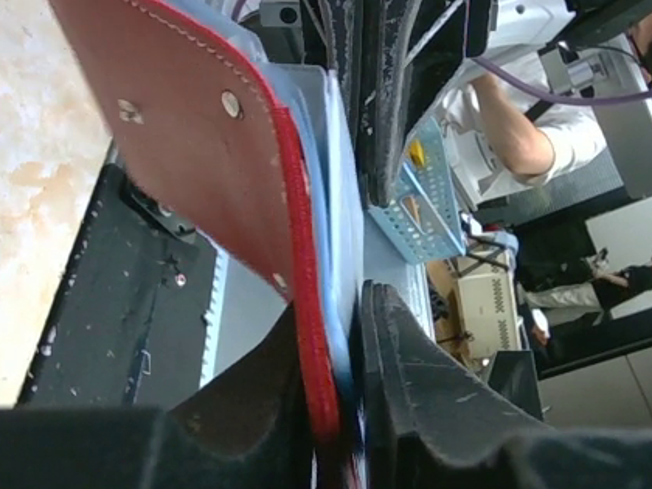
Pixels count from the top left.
* **the spot at (204, 354) distance to camera (mm):** 468
* **viewer distance to the spot at (423, 286) (mm):** 1010
* **distant one of the spot at (562, 132), the spot at (14, 419):** spot at (562, 132)
* **direct distance the spot at (65, 228)–the spot at (179, 267) (mm):** 92
* **nearer to lens (the spot at (65, 228) / the spot at (179, 267)):** spot at (65, 228)
* **est. distance the spot at (204, 354) to the spot at (84, 348) (mm):** 105
* **the spot at (84, 348) depth (mm):** 377
